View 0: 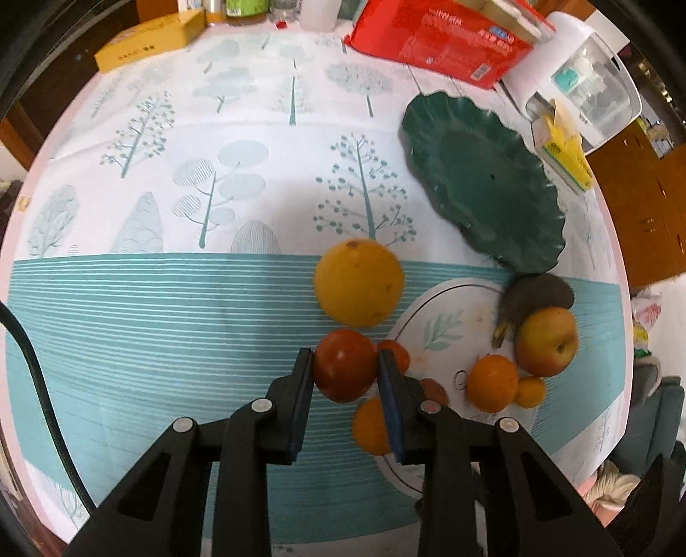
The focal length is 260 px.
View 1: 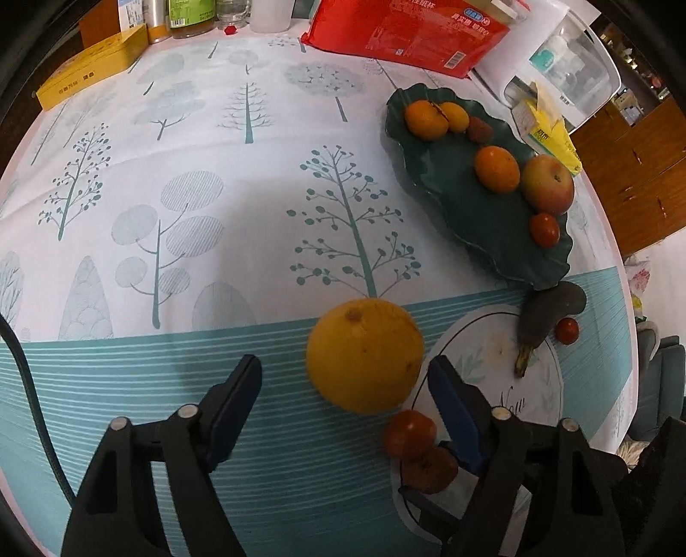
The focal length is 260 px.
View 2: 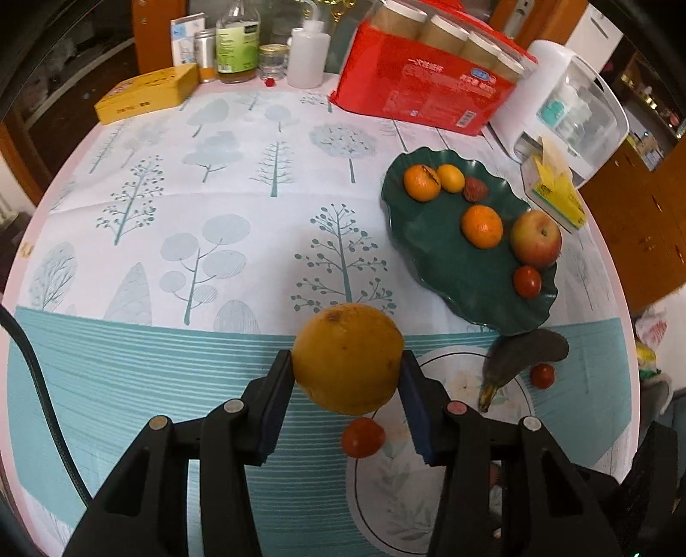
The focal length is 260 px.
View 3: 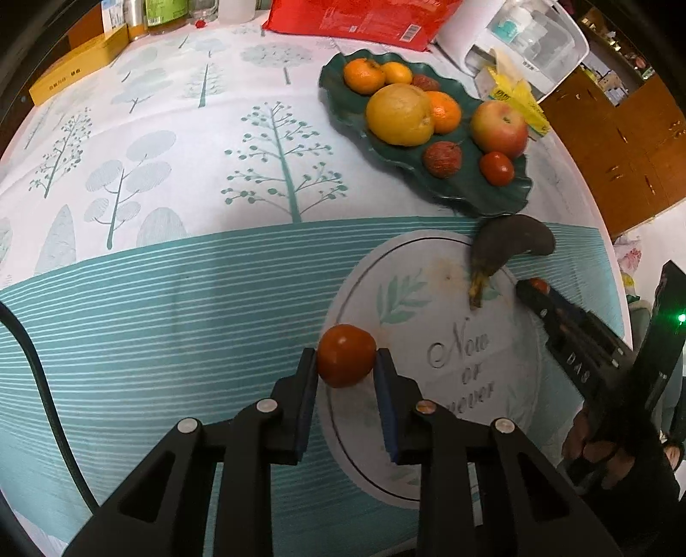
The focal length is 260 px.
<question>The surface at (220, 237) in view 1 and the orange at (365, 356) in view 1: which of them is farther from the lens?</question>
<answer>The surface at (220, 237) in view 1 is farther.</answer>
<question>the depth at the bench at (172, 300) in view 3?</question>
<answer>It's about 12.4 cm away.</answer>
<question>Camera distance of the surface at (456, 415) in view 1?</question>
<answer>The depth is 8.0 cm.</answer>
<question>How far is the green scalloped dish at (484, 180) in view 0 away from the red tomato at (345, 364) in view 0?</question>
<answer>Approximately 25.5 cm.</answer>
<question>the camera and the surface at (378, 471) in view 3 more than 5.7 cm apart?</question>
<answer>yes</answer>
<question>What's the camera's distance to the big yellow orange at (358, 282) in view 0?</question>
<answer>About 13.9 cm.</answer>
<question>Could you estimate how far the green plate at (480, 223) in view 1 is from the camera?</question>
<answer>It's about 19.3 cm away.</answer>
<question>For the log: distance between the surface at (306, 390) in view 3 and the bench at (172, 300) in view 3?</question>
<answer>approx 9.4 cm</answer>
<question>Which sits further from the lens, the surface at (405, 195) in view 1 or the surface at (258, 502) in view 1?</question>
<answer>The surface at (405, 195) in view 1 is more distant.</answer>
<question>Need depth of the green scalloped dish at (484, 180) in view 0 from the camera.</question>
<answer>24.1 cm.</answer>
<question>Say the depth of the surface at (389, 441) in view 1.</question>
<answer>Close to 11.8 cm.</answer>
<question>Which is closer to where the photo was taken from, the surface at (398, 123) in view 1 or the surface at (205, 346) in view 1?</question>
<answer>The surface at (205, 346) in view 1 is closer.</answer>
